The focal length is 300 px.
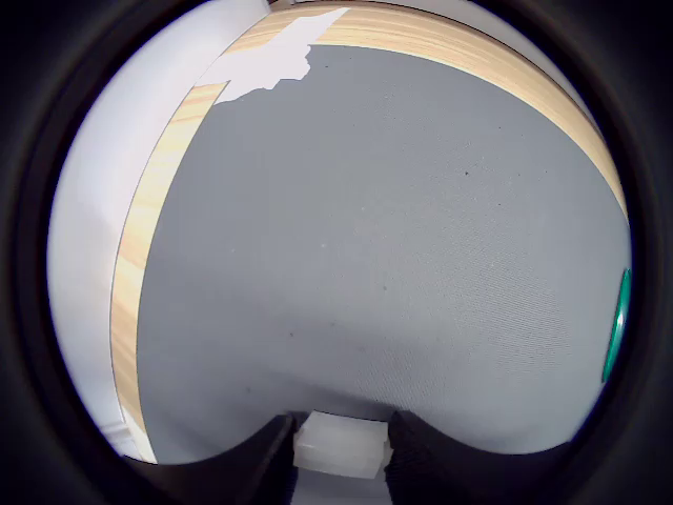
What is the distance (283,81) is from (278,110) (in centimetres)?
2.0

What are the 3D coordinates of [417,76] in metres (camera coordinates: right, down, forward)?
(0.034, -0.080, 0.096)

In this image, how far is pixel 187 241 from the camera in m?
0.099

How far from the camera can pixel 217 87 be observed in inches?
4.36

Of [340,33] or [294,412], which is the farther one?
[340,33]

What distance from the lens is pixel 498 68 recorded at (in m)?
0.093

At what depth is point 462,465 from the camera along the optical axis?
3.6 centimetres

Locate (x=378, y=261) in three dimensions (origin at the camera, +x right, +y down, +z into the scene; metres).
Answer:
(0.011, 0.000, 0.089)

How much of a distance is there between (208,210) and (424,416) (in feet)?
0.342

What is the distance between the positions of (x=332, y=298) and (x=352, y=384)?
0.028m

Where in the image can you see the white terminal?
(339, 444)

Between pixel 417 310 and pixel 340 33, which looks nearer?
pixel 417 310

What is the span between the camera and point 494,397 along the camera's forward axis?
0.251ft

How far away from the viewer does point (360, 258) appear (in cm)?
8.9

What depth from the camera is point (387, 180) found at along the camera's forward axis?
91 mm

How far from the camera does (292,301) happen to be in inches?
3.55

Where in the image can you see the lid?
(616, 327)

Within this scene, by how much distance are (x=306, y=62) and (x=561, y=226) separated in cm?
13.4
